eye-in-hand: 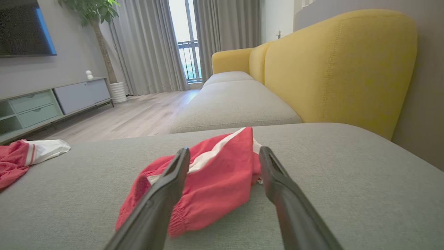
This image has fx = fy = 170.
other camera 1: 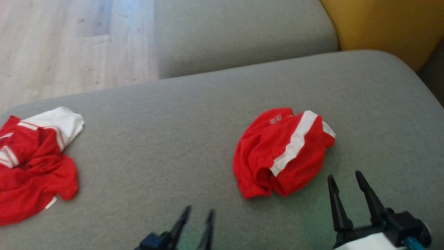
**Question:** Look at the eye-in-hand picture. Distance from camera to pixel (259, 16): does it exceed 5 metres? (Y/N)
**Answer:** N

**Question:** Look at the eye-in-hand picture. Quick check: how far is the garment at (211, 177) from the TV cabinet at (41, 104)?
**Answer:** around 2.5 metres

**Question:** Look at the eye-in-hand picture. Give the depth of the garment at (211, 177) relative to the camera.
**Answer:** around 0.2 metres

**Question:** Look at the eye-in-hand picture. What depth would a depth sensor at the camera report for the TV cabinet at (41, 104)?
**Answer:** around 1.8 metres

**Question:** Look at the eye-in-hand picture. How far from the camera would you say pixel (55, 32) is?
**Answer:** around 2.3 metres

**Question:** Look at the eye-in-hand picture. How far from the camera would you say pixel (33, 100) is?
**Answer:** around 1.7 metres

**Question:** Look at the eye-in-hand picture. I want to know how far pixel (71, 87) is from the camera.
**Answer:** around 2.1 metres

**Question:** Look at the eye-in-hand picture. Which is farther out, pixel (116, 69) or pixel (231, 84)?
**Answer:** pixel (116, 69)

